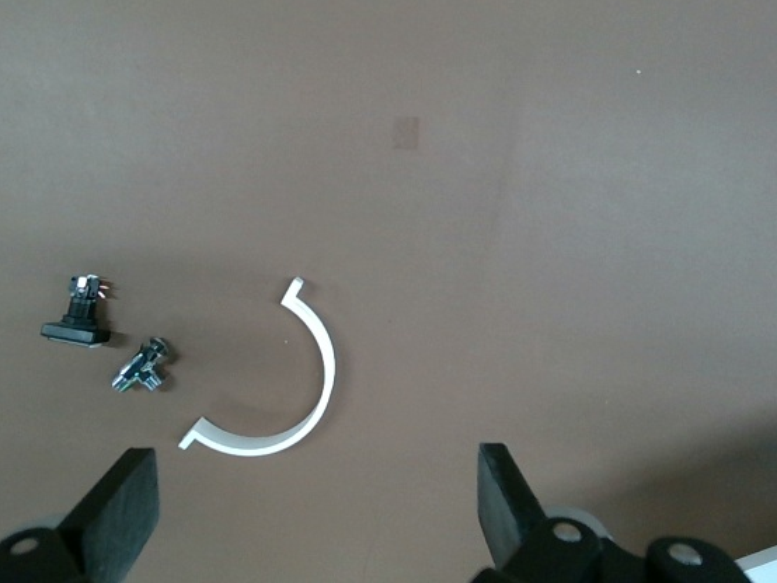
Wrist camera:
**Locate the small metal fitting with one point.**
(145, 367)

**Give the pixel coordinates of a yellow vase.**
I don't see any yellow vase in this image.

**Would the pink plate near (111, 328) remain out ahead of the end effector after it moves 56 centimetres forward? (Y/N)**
I don't see a pink plate.

